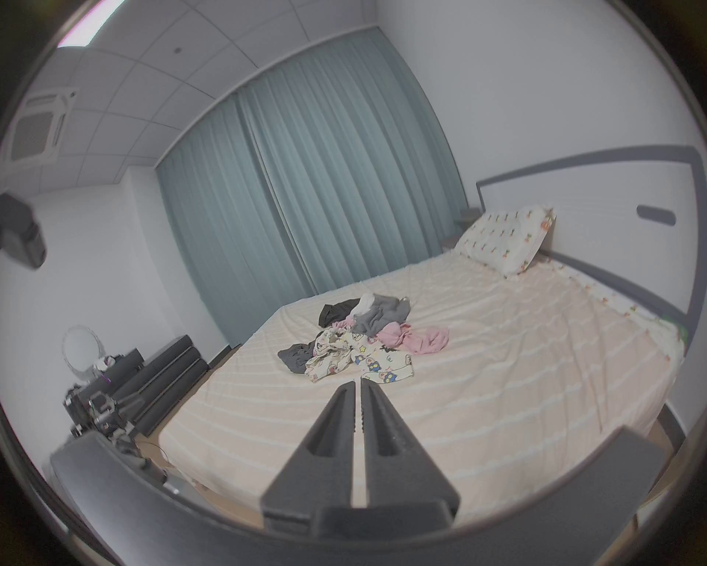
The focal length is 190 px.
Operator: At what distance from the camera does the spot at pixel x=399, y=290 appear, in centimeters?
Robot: Approx. 108.5 centimeters
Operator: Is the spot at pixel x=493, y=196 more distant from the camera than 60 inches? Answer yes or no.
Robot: No
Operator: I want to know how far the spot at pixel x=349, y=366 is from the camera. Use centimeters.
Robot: Approx. 63.3 centimeters
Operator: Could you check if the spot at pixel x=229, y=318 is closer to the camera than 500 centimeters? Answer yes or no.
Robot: Yes
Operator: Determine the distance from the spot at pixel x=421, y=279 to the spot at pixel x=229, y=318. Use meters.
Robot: Approx. 2.397 meters
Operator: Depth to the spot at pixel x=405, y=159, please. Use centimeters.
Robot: Approx. 147.2 centimeters
